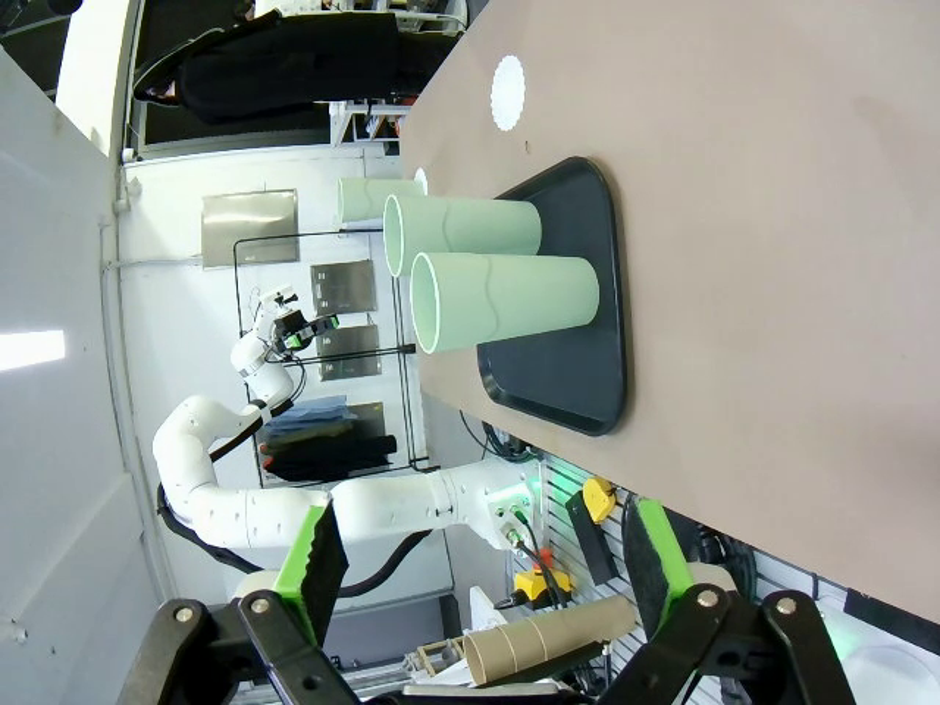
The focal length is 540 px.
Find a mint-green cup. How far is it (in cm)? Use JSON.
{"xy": [472, 300], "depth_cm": 42.5}
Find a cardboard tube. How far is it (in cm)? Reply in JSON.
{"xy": [507, 649], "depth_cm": 64.8}
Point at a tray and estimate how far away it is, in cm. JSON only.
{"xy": [563, 378], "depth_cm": 55.9}
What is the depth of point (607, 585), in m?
0.78
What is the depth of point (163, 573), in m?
3.59
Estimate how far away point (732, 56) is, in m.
0.28
